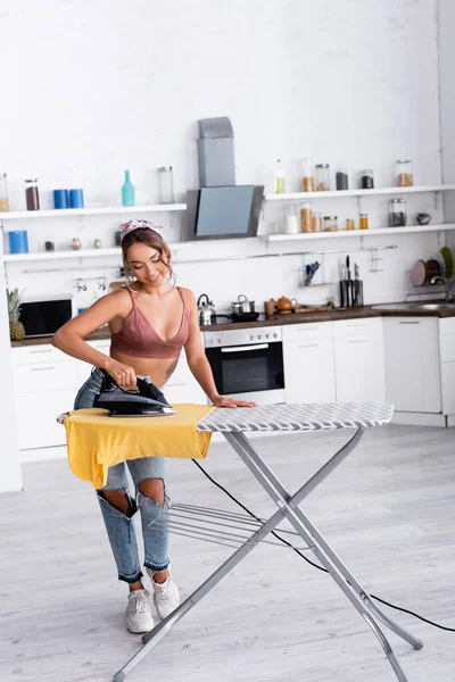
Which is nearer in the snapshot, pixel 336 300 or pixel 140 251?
pixel 140 251

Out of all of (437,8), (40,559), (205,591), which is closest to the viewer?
(205,591)

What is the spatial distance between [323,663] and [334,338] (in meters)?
4.12

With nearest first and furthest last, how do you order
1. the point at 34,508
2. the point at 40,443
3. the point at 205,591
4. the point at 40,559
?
the point at 205,591 → the point at 40,559 → the point at 34,508 → the point at 40,443

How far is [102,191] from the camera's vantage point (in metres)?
7.32

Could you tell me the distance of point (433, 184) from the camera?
8016 mm

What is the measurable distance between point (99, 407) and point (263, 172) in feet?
15.5

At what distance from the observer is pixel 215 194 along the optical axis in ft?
23.8

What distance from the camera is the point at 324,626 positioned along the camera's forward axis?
353 centimetres

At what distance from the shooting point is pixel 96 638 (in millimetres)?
3537

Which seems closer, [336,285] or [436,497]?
[436,497]

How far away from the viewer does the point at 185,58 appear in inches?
291

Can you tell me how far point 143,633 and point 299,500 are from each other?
93 centimetres

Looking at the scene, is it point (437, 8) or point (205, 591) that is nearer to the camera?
point (205, 591)

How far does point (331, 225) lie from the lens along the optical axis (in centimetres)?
779

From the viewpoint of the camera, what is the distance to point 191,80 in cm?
741

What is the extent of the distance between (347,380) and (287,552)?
297 centimetres

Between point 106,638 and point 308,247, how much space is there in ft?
15.8

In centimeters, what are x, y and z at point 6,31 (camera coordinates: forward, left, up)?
(701, 163, 229)

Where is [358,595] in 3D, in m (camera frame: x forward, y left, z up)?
(3.06, -0.42, -0.82)

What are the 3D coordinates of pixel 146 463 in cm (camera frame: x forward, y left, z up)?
(340, 29, -44)

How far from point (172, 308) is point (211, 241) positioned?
4080mm

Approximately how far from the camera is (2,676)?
3.26 m
